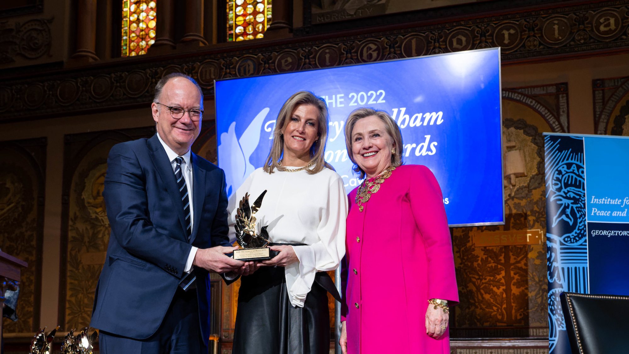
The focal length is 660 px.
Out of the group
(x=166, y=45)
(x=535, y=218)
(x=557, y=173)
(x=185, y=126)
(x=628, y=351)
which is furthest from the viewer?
(x=166, y=45)

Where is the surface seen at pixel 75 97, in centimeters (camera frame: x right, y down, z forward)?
(-240, -80, 663)

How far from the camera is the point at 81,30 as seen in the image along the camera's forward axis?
675 cm

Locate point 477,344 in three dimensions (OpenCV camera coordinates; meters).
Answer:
(1.23, 1.27, 4.99)

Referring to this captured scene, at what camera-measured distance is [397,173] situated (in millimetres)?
2723

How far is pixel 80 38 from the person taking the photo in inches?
266

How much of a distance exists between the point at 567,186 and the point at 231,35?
3.75 meters

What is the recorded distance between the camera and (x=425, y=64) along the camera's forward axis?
4.46 meters

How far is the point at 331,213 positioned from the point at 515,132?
308 cm

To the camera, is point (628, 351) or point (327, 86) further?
point (327, 86)

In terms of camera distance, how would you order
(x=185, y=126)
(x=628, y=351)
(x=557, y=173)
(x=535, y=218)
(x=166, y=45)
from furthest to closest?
(x=166, y=45) > (x=535, y=218) > (x=557, y=173) > (x=185, y=126) > (x=628, y=351)

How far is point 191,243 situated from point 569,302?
135 cm

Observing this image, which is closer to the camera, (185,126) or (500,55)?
(185,126)

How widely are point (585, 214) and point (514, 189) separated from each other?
48.4 inches

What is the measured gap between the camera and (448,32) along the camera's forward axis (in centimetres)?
547

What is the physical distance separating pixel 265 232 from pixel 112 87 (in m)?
4.63

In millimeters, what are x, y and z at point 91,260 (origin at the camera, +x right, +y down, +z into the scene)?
(-2131, 796, 6297)

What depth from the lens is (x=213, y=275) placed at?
231 inches

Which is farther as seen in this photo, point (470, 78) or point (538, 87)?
point (538, 87)

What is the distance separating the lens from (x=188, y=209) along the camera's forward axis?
2.50 metres

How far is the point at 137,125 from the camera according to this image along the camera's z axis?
638cm

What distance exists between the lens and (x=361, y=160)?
279cm

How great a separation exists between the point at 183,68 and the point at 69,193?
66.0 inches
